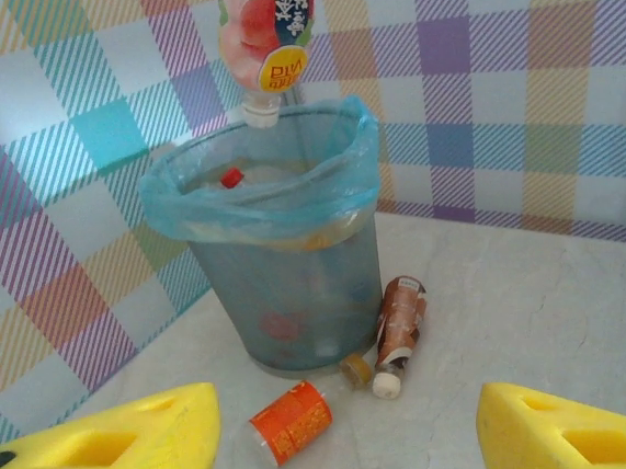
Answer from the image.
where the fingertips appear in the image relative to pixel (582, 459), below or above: above
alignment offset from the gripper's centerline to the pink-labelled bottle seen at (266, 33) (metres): 0.054 to the left, 0.073 up
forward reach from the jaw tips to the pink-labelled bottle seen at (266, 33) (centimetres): 26.1
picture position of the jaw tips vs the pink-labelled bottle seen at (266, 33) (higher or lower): lower
